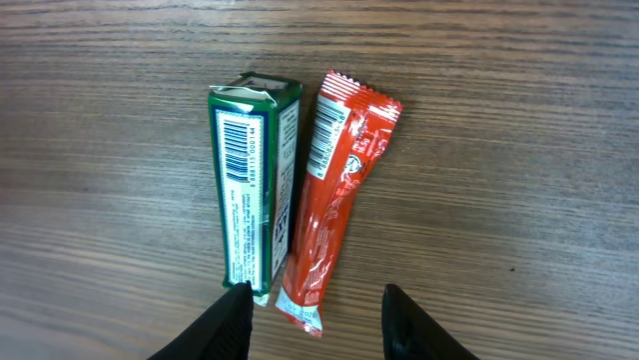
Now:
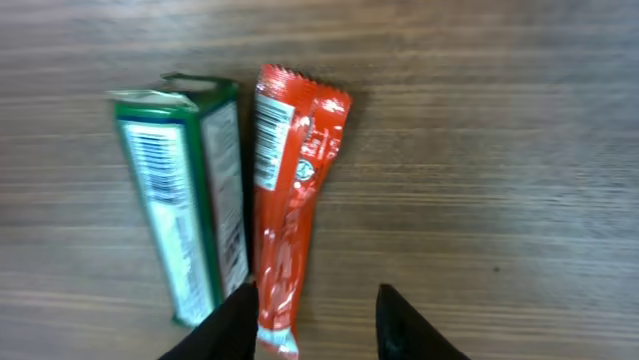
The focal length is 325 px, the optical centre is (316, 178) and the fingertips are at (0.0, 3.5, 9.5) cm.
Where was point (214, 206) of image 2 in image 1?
[276, 187]
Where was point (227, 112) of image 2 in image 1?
[292, 108]
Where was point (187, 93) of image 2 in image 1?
[266, 90]
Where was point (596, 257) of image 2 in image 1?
[606, 267]
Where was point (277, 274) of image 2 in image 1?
[314, 254]
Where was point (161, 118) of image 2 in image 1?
[247, 109]
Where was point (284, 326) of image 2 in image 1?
[312, 303]
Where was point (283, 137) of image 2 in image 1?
[337, 134]
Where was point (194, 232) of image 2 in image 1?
[256, 208]
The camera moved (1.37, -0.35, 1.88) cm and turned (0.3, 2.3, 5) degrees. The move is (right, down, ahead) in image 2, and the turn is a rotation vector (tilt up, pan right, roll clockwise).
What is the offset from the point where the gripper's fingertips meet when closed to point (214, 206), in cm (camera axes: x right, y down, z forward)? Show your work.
Match in image 1: (276, 187)
Lens distortion: small
Corrected for the turn = (276, 187) rotated by (-0.3, -2.3, -5) degrees = (264, 193)
Parallax in x = 264 - 214 = 50 px
Pixels from centre = 264 - 316 = -52 px
Depth = (focal length * move right - pixels from centre * move ahead) / parallax = (325 * 1.37 - (-52) * 1.88) / 50 = (445.25 - (-97.76)) / 50 = 543.01 / 50 = 10.9 cm
Right of the camera = (x - centre x) * depth / focal length = (214 - 316) * 10.9 / 325 = -3.4 cm
Down from the camera = (y - centre y) * depth / focal length = (206 - 178) * 10.9 / 325 = 0.9 cm
Offset = (right, down, depth) - fingertips = (-3.4, 0.9, 10.9) - (0.0, 3.5, 9.5) = (-3.4, -2.6, 1.4) cm
Between the fingers? no
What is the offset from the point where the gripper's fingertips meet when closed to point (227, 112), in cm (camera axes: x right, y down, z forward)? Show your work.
Match in image 1: (292, 108)
Lens distortion: small
Corrected for the turn = (292, 108) rotated by (-0.3, -2.3, -5) degrees = (273, 112)
Parallax in x = 273 - 227 = 46 px
Pixels from centre = 273 - 316 = -43 px
Depth = (focal length * move right - pixels from centre * move ahead) / parallax = (325 * 1.37 - (-43) * 1.88) / 46 = (445.25 - (-80.84)) / 46 = 526.09 / 46 = 11.4 cm
Right of the camera = (x - centre x) * depth / focal length = (227 - 316) * 11.4 / 325 = -3.1 cm
Down from the camera = (y - centre y) * depth / focal length = (112 - 178) * 11.4 / 325 = -2.3 cm
Offset = (right, down, depth) - fingertips = (-3.1, -2.3, 11.4) - (0.0, 3.5, 9.5) = (-3.1, -5.8, 1.9) cm
Between the fingers? no
